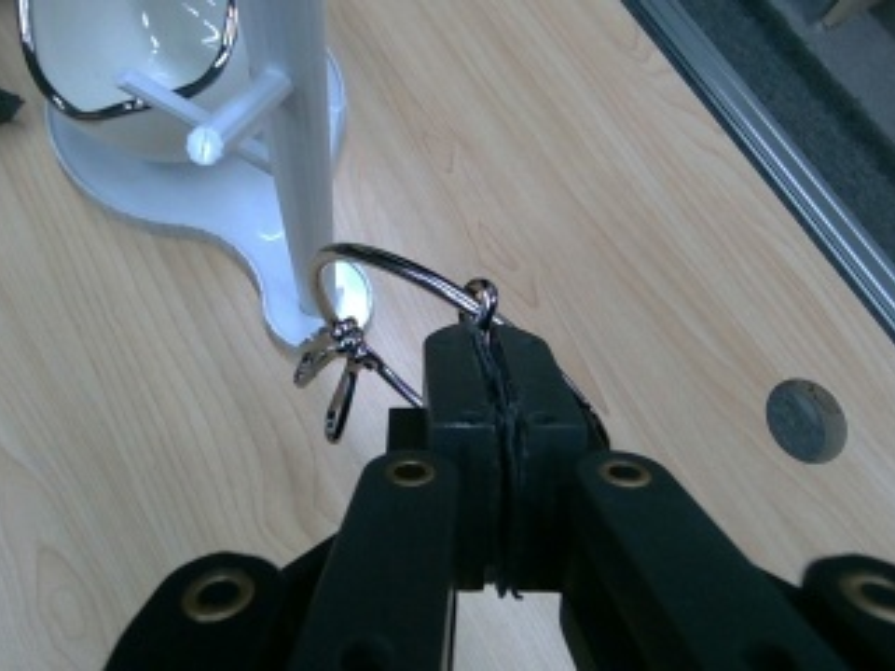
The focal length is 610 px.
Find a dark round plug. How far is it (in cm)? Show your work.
Location: (804, 420)
Edges: (806, 381), (806, 462)
Size in pixels = 462 − 381 = 81 px
True size ≈ 4.8 cm
Depth = focal length × true size ÷ size in pixels = 610 × 4.8 ÷ 81 = 36.1 cm
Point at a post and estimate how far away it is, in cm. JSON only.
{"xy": [297, 124], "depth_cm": 16.8}
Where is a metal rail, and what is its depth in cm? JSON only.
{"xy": [812, 208], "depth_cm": 116.8}
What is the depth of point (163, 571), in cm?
28.1
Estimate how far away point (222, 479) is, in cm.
29.8
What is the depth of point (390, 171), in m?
0.367
